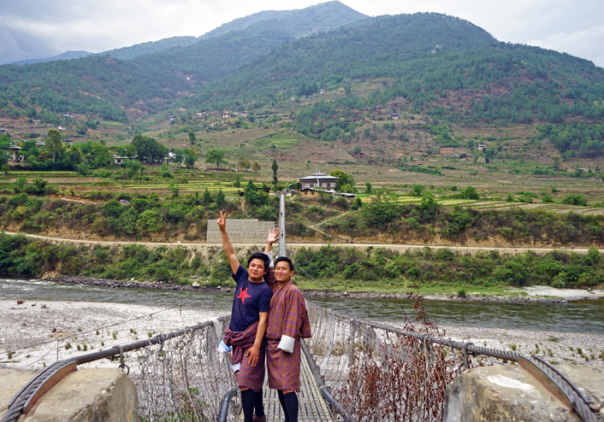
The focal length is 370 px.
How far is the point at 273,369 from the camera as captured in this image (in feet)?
8.38

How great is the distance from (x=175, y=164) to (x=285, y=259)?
4776 centimetres

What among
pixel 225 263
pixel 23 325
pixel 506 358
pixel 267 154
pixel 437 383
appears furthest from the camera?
pixel 267 154

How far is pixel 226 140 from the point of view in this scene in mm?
68136

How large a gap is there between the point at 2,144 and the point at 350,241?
4011cm

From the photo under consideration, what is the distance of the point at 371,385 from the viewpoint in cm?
276

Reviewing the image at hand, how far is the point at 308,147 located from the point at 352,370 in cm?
6354

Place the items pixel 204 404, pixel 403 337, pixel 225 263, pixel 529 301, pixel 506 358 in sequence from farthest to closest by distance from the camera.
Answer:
pixel 225 263, pixel 529 301, pixel 204 404, pixel 403 337, pixel 506 358

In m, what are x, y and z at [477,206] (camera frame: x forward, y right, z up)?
(27.64, 12.93, 0.35)

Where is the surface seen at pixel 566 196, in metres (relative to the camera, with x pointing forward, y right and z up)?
(34.59, 24.25, 1.38)

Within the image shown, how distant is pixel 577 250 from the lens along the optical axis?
22.5 metres

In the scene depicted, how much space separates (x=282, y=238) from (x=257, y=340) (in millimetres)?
6403

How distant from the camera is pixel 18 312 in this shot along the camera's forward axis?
50.2 feet

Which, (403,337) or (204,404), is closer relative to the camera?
(403,337)

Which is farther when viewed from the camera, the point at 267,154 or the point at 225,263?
the point at 267,154

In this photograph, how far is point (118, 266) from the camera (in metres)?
22.8

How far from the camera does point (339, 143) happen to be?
239 feet

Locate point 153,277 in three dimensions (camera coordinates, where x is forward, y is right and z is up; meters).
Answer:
(21.95, -8.85, -3.94)

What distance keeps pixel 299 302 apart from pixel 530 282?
22497 mm

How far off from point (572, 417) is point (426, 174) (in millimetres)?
57048

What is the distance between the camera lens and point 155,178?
35497mm

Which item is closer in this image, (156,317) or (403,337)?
(403,337)

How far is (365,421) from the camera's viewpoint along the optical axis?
275 cm
